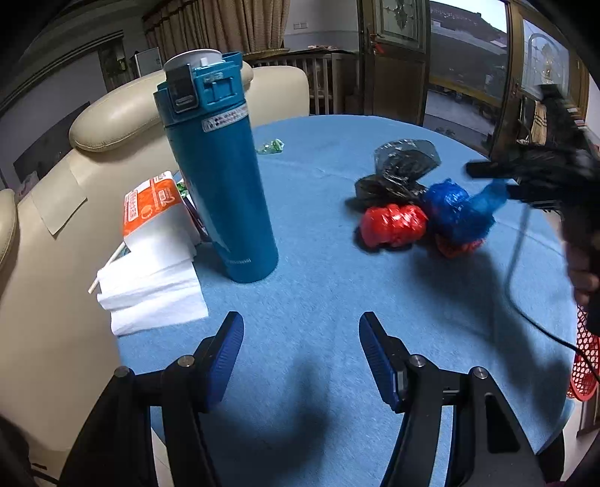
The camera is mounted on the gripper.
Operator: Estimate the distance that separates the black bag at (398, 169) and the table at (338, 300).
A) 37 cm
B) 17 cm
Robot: B) 17 cm
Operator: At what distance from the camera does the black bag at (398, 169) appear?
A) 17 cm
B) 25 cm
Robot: B) 25 cm
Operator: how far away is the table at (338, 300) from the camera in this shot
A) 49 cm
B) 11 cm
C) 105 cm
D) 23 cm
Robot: D) 23 cm
